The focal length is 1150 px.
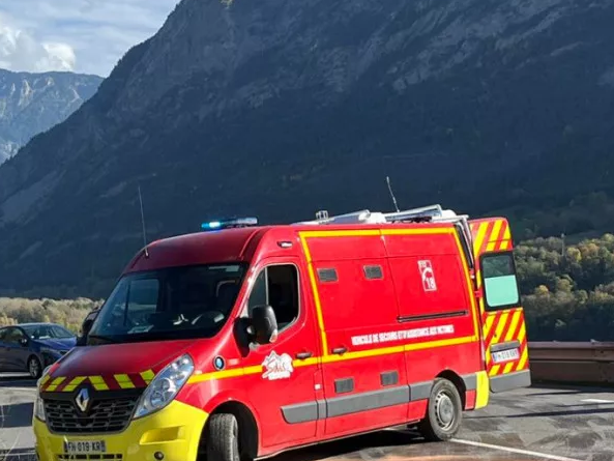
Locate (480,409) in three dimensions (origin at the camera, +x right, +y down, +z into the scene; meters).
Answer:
(2.29, 2.36, 15.21)

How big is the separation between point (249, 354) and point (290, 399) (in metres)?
0.67

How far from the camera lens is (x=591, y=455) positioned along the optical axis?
11.0 meters

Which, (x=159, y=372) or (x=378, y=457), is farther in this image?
(x=378, y=457)

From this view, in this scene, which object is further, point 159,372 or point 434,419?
point 434,419

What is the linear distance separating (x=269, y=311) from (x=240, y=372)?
580 mm

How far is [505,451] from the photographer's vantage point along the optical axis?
1144 centimetres

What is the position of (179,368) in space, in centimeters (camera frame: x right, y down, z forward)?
(-104, 113, 939)

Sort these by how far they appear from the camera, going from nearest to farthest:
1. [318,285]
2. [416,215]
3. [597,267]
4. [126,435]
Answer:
[126,435]
[318,285]
[416,215]
[597,267]

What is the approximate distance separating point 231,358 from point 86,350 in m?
1.41

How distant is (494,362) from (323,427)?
3748 mm

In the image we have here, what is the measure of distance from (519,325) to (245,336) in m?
5.96

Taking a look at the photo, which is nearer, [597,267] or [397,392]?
[397,392]

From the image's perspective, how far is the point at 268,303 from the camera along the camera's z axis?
10542mm

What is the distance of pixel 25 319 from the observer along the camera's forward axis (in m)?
75.5

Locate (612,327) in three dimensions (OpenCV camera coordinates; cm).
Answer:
(1089, 348, 4152)

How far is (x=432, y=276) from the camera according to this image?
12.7 meters

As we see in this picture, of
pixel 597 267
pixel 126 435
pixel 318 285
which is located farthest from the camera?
pixel 597 267

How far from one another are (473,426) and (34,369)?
635 inches

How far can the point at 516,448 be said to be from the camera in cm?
1163

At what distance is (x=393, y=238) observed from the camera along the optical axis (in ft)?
40.4

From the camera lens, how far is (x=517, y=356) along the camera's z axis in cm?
1438

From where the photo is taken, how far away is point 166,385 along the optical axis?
9.31m
